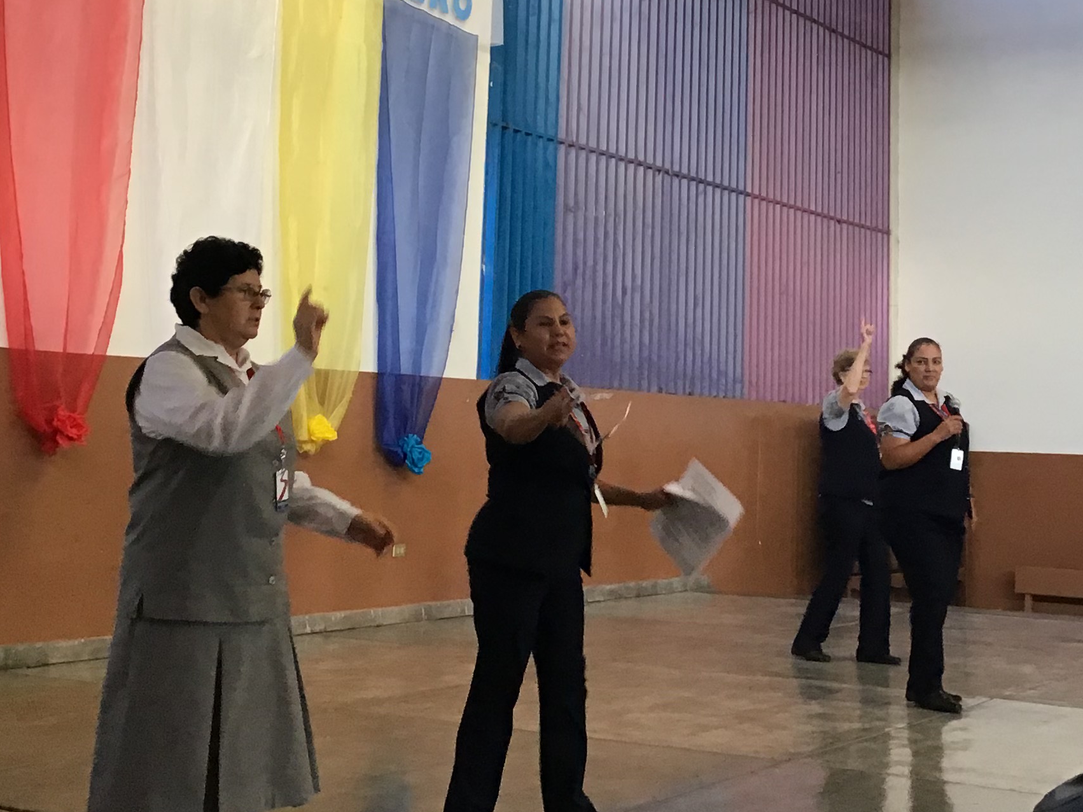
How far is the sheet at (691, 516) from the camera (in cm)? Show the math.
Endpoints: (662, 548), (726, 486)
True size ≈ 24.6 cm
Size in the image = sqrt((726 - 662)^2 + (548 - 486)^2) = 89 px
Focal length ≈ 1860 px
Distance from the camera = focal length * true size / size in the image = 1860 * 24.6 / 89 = 514.1 cm
